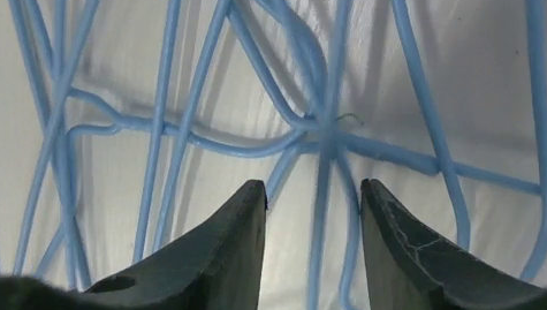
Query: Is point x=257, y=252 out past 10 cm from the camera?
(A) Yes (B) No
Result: A
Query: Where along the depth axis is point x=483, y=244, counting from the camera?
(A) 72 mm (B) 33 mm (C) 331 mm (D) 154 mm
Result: D
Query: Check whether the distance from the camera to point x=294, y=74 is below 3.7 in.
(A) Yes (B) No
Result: B
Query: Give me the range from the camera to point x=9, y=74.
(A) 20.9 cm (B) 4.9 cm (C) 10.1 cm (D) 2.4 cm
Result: A
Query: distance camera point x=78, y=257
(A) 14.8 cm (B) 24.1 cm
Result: B
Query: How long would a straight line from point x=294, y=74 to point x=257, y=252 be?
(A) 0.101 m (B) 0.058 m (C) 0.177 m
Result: B
